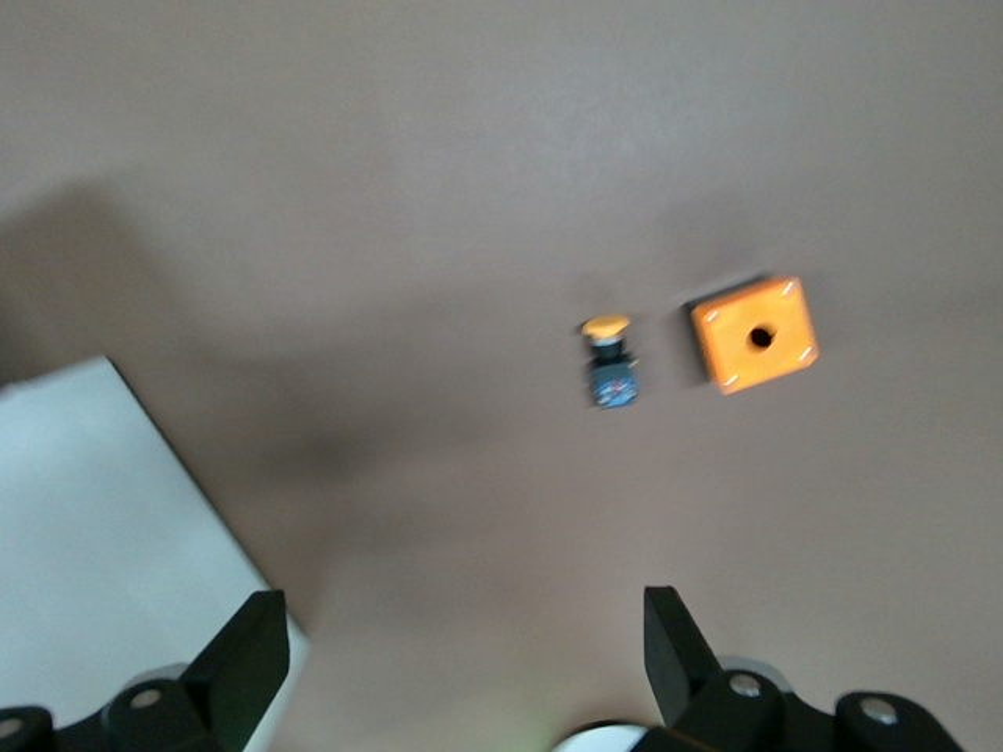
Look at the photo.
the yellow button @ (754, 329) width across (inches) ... 3.4
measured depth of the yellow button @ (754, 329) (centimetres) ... 49.8
